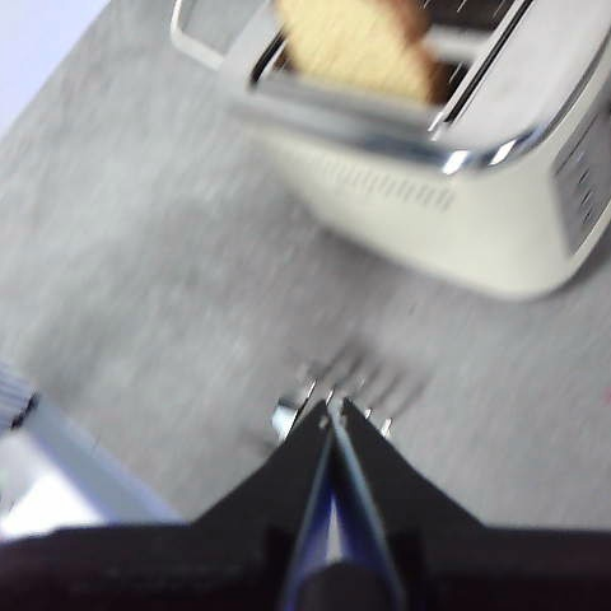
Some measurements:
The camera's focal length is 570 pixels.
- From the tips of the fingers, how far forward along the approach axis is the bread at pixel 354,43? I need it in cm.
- About 25.5 centimetres along the axis.
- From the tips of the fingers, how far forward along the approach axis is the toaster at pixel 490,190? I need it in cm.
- About 19.5 centimetres along the axis.
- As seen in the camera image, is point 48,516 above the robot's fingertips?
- No.
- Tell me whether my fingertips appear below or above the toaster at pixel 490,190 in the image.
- In the image, the fingertips are below the toaster at pixel 490,190.
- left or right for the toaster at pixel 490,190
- Easy: right.
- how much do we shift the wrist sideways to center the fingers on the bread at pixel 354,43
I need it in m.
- About 0.011 metres right.
